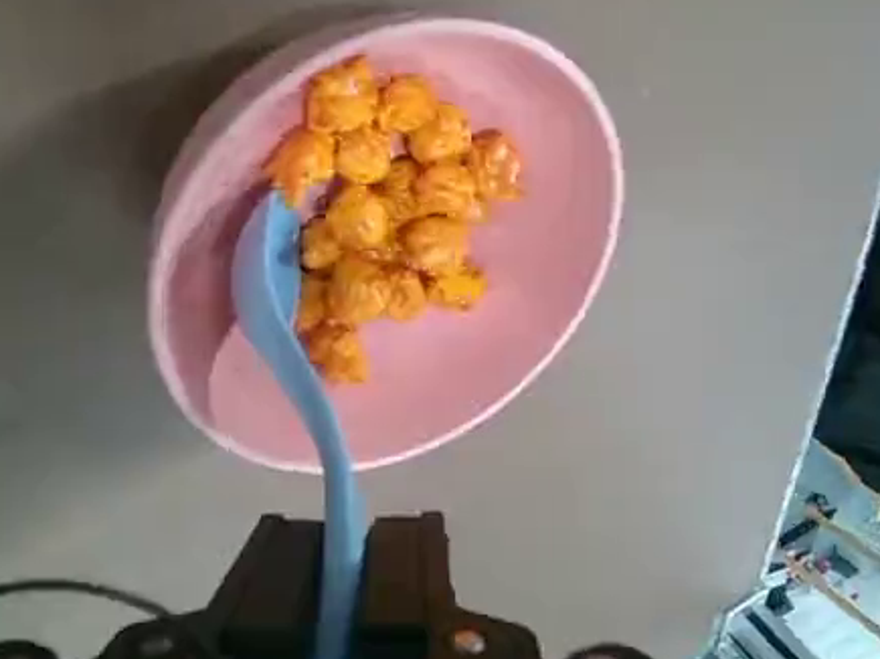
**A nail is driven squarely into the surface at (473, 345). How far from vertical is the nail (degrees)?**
76 degrees

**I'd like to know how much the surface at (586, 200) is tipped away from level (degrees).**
78 degrees

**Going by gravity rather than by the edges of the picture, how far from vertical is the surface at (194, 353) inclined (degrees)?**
23 degrees

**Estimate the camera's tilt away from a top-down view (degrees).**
49 degrees

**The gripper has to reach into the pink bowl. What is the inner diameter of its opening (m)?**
0.13 m

